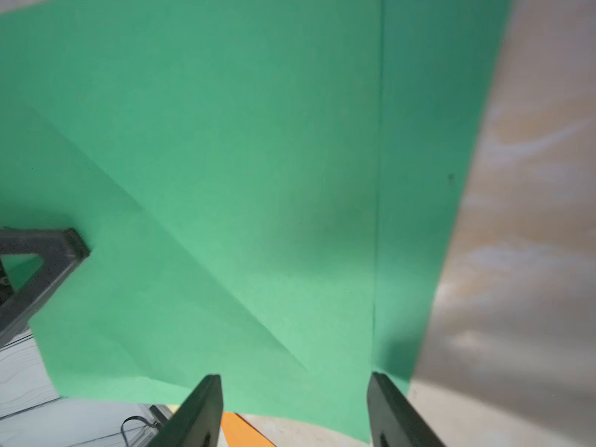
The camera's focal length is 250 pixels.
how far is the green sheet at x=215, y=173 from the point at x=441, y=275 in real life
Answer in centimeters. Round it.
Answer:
approx. 8cm
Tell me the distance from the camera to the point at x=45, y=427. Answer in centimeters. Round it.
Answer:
approx. 54cm
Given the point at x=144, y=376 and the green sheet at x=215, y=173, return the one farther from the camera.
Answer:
the point at x=144, y=376
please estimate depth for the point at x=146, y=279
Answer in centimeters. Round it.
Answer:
approx. 13cm
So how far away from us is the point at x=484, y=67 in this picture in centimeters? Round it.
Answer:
approx. 5cm
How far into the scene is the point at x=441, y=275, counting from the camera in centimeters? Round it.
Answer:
approx. 7cm
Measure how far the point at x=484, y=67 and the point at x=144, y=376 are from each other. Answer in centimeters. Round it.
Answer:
approx. 22cm
